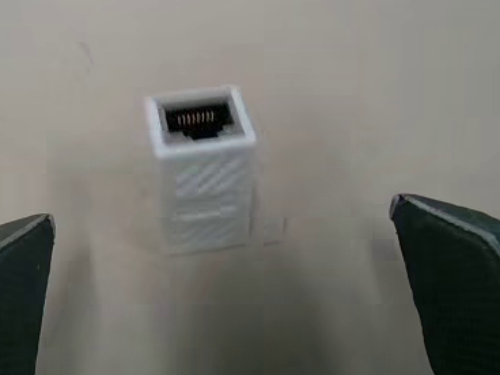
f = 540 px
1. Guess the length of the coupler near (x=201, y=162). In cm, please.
Maybe 3.4 cm.
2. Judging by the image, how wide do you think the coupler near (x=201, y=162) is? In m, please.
Approximately 0.017 m.
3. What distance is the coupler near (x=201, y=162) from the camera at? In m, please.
Maybe 0.097 m.
